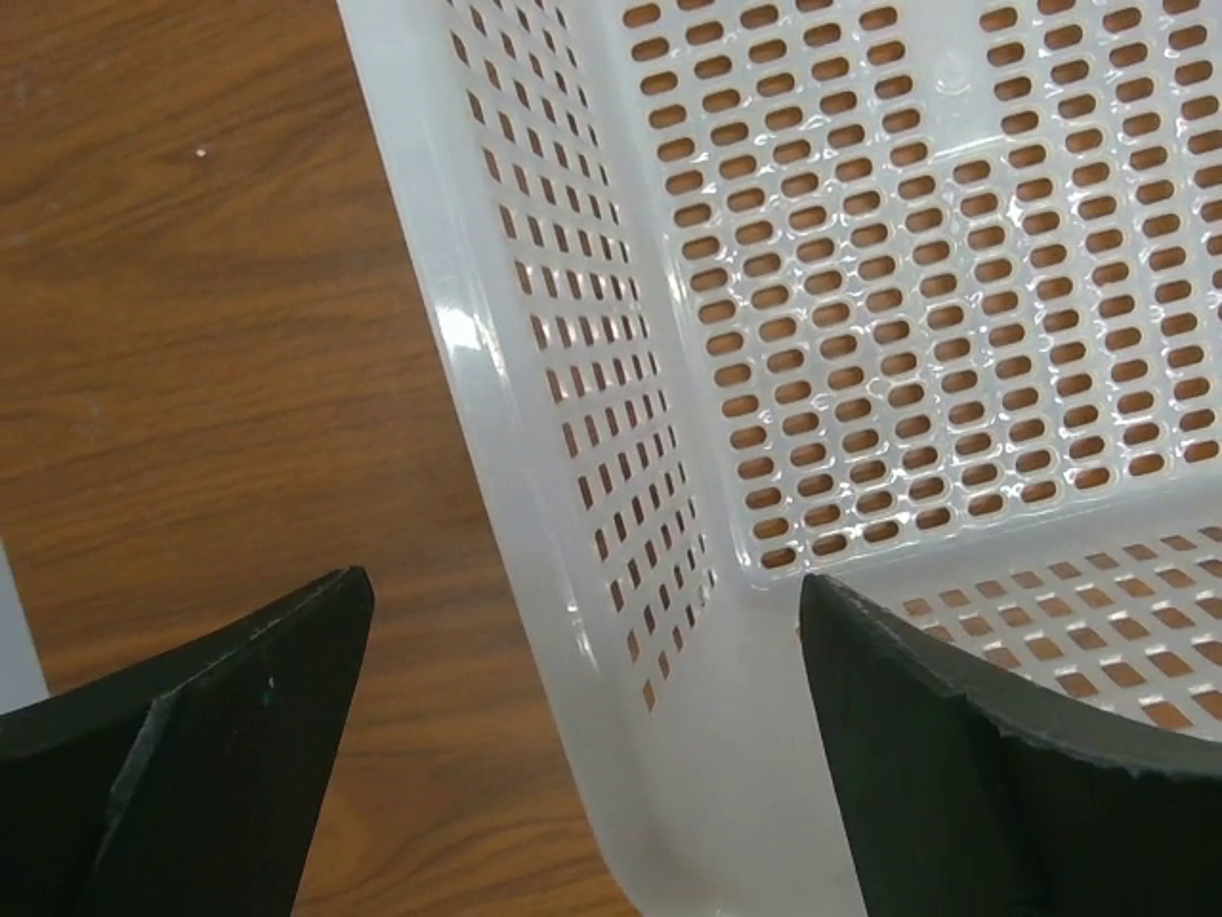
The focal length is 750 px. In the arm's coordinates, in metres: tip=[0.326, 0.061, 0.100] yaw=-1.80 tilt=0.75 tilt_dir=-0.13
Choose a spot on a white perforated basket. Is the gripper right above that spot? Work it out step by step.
White perforated basket: at (804, 285)
Where the gripper would land: (582, 587)
Offset right in the image ~ 0.054 m
Offset up in the image ~ 0.070 m
Image right, in the arm's axes = (cos(yaw), sin(yaw)) = (cos(-1.80), sin(-1.80)) = (-0.227, -0.974)
Image up, in the arm's axes = (-sin(yaw), cos(yaw)) = (0.974, -0.227)
Move = offset right * image right + offset up * image up = 0.054 * (-0.227, -0.974) + 0.070 * (0.974, -0.227) = (0.056, -0.068) m
New position = tip + move = (0.326, 0.061) + (0.056, -0.068) = (0.382, -0.007) m
Distance to move = sqrt(0.056**2 + (-0.068)**2) = 0.088 m
Lined up (within 0.02 m)? 0.088 >= 0.02, so no
